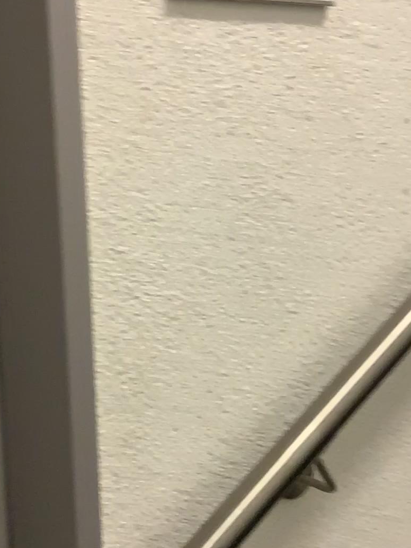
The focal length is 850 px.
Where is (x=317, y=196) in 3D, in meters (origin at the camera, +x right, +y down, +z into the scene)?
(0.13, -0.09, 0.97)

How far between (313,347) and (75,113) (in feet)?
1.33

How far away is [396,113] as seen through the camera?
102 cm

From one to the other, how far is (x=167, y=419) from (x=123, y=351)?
0.10 m

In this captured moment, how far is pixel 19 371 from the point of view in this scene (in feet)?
2.68

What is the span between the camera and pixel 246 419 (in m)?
0.92

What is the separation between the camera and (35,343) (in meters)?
0.79

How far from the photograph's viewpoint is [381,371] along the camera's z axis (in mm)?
1012

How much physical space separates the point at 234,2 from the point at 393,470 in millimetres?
630

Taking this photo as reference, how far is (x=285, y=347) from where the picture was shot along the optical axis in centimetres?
96

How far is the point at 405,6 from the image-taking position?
102cm

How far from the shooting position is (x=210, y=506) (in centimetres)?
88

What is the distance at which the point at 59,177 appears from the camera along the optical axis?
75cm

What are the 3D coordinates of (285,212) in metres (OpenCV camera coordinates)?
(0.09, -0.07, 0.94)

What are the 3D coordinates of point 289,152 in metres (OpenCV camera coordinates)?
(0.09, -0.13, 0.94)
